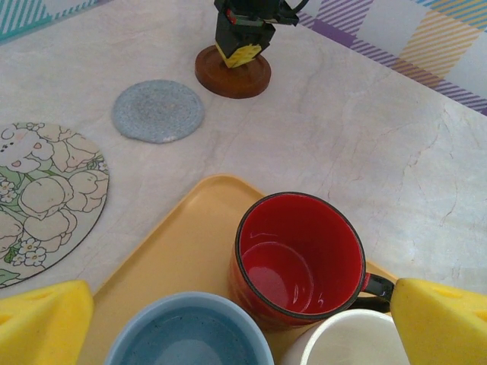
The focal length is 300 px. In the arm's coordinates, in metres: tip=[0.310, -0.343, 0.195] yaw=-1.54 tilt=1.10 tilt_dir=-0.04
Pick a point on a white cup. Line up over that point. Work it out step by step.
White cup: at (346, 343)
Going straight down, the gripper lands at: (209, 358)
Offset right in the picture: about 0.090 m
Offset up in the picture: about 0.005 m
Picture right, in the arm's axes = (cos(yaw), sin(yaw)) = (cos(-1.54), sin(-1.54)) = (0.031, -1.000)
Picture up, in the arm's axes = (-sin(yaw), cos(yaw)) = (1.000, 0.031)
Move = offset right * picture right + offset up * picture up = 0.090 * (0.031, -1.000) + 0.005 * (1.000, 0.031) = (0.008, -0.090) m
New position = tip + move = (0.310, -0.343) + (0.008, -0.090) = (0.318, -0.433) m
Distance to move = sqrt(0.008^2 + (-0.090)^2) = 0.090 m
Already lined up (within 0.02 m)? 0.090 >= 0.02, so no
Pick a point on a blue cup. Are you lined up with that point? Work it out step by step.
Blue cup: at (186, 334)
Going straight down, the gripper lands at: (209, 358)
Offset right in the picture: about -0.018 m
Offset up in the picture: about 0.017 m
Picture right, in the arm's axes = (cos(yaw), sin(yaw)) = (cos(-1.54), sin(-1.54)) = (0.031, -1.000)
Picture up, in the arm's axes = (-sin(yaw), cos(yaw)) = (1.000, 0.031)
Move = offset right * picture right + offset up * picture up = -0.018 * (0.031, -1.000) + 0.017 * (1.000, 0.031) = (0.016, 0.019) m
New position = tip + move = (0.310, -0.343) + (0.016, 0.019) = (0.326, -0.324) m
Distance to move = sqrt(0.016^2 + 0.019^2) = 0.025 m
Lined up (within 0.02 m)? 0.025 >= 0.02, so no
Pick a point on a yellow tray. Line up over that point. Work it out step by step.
Yellow tray: at (186, 229)
Going straight down, the gripper lands at: (209, 358)
Offset right in the picture: about -0.027 m
Offset up in the picture: about 0.108 m
Picture right, in the arm's axes = (cos(yaw), sin(yaw)) = (cos(-1.54), sin(-1.54)) = (0.031, -1.000)
Picture up, in the arm's axes = (-sin(yaw), cos(yaw)) = (1.000, 0.031)
Move = offset right * picture right + offset up * picture up = -0.027 * (0.031, -1.000) + 0.108 * (1.000, 0.031) = (0.107, 0.030) m
New position = tip + move = (0.310, -0.343) + (0.107, 0.030) = (0.417, -0.313) m
Distance to move = sqrt(0.107^2 + 0.030^2) = 0.111 m
Already lined up (within 0.02 m)? 0.111 >= 0.02, so no
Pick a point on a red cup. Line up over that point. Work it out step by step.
Red cup: at (297, 255)
Going straight down, the gripper lands at: (209, 358)
Offset right in the picture: about 0.076 m
Offset up in the picture: about 0.084 m
Picture right, in the arm's axes = (cos(yaw), sin(yaw)) = (cos(-1.54), sin(-1.54)) = (0.031, -1.000)
Picture up, in the arm's axes = (-sin(yaw), cos(yaw)) = (1.000, 0.031)
Move = offset right * picture right + offset up * picture up = 0.076 * (0.031, -1.000) + 0.084 * (1.000, 0.031) = (0.086, -0.073) m
New position = tip + move = (0.310, -0.343) + (0.086, -0.073) = (0.396, -0.416) m
Distance to move = sqrt(0.086^2 + (-0.073)^2) = 0.113 m
Already lined up (within 0.02 m)? 0.113 >= 0.02, so no
